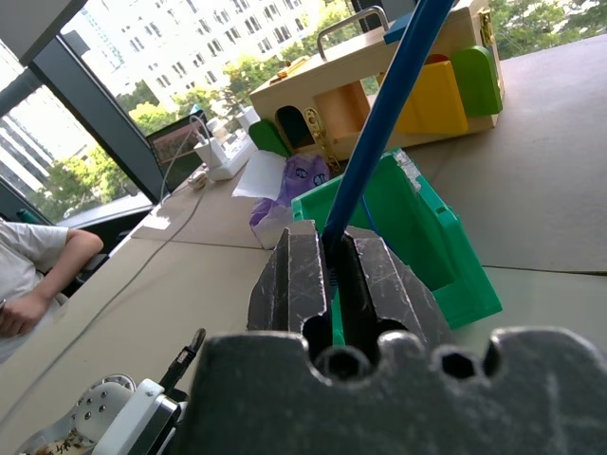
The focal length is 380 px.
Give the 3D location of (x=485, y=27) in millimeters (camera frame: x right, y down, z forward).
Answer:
(194, -207, 385)

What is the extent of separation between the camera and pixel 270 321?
6.7 centimetres

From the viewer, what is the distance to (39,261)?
0.965 metres

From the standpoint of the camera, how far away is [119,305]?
2.071 feet

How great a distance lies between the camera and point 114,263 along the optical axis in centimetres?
81.6

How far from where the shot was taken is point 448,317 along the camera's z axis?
0.260 m

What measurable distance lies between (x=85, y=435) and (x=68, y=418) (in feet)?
0.077

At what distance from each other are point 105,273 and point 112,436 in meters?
0.656

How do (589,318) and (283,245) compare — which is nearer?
(283,245)

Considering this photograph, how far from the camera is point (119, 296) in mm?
660

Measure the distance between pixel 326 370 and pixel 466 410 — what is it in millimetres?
22

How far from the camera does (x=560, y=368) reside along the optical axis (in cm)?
5.4

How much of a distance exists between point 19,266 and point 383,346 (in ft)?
3.712

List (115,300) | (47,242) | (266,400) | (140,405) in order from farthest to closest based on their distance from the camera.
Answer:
(47,242) > (115,300) > (140,405) > (266,400)

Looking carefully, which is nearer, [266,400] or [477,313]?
[266,400]

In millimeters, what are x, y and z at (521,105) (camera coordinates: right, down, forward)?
(286, -156, 475)

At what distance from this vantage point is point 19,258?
3.085 feet

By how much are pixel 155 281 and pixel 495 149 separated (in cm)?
54.7

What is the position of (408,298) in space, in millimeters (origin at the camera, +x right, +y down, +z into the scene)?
(21, 14, 72)

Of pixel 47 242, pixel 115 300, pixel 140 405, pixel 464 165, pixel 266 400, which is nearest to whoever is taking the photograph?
pixel 266 400

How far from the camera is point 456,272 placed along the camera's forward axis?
263 millimetres

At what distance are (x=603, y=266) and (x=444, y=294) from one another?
0.395 ft

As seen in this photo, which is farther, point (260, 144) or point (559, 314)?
point (260, 144)
